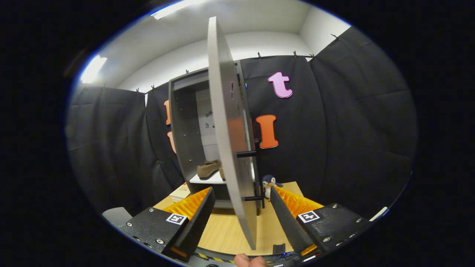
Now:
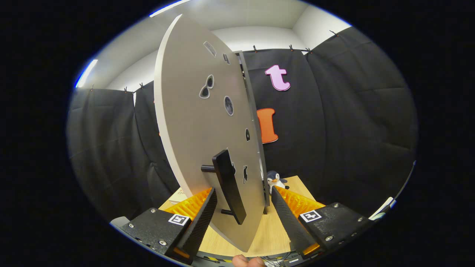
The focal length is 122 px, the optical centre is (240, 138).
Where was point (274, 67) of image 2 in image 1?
[276, 74]
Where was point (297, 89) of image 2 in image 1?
[299, 96]
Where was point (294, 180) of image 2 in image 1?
[292, 186]
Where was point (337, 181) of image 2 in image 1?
[335, 189]
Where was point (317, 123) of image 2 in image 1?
[317, 130]
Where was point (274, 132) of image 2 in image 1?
[275, 138]
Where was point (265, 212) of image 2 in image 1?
[258, 213]
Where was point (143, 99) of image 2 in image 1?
[154, 101]
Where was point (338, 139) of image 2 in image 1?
[338, 147]
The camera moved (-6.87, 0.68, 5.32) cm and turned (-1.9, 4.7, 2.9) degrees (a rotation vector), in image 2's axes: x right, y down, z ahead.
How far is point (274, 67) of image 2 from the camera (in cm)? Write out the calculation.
Match in image 1: (276, 74)
Lens distortion: too large to triangulate
Depth ≈ 82.7 cm
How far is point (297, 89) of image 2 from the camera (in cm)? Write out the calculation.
Match in image 1: (299, 96)
Lens distortion: too large to triangulate
Depth ≈ 84.6 cm
